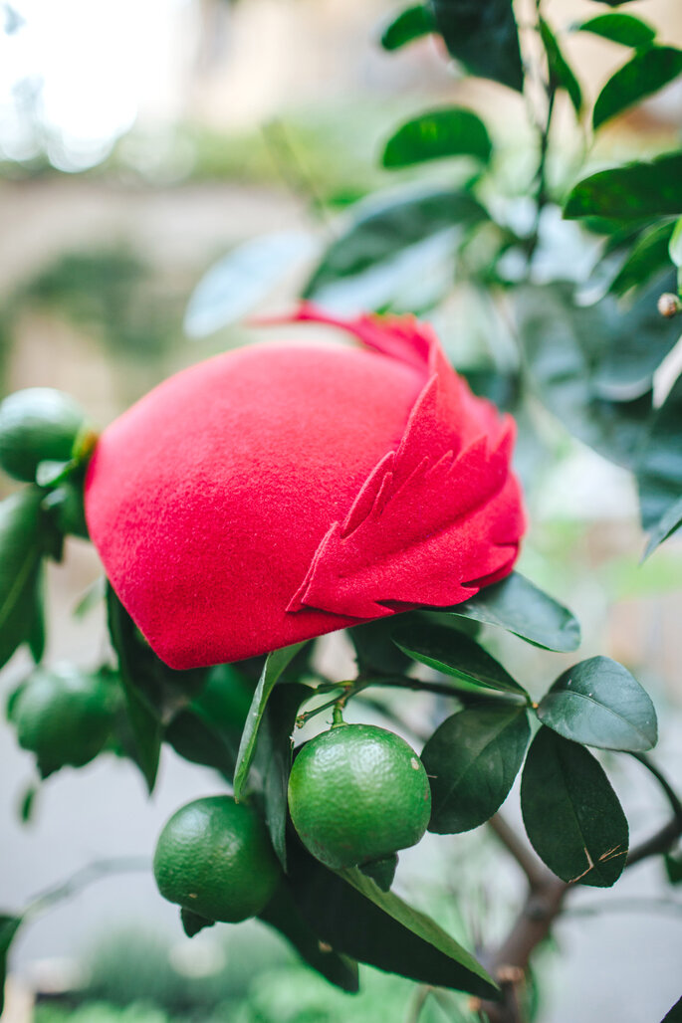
Prompt: From this vantage point, how far off is the green foliage at pixel (572,811)? (Unit: centimeters)
Response: Approximately 35.3 centimetres.

Prompt: From this vantage point, how far off is the green lime at pixel (358,795)? (Unit: centimeters)
Response: Approximately 30.9 centimetres.

Prompt: From this vantage point, how far off is the red felt hat at pixel (303,491)? (Unit: centimeters)
Response: Approximately 35.1 centimetres.

Prompt: From this vantage point, how far off is the spot at pixel (16,578)? (Unit: centimeters)
Response: Approximately 40.0 centimetres.

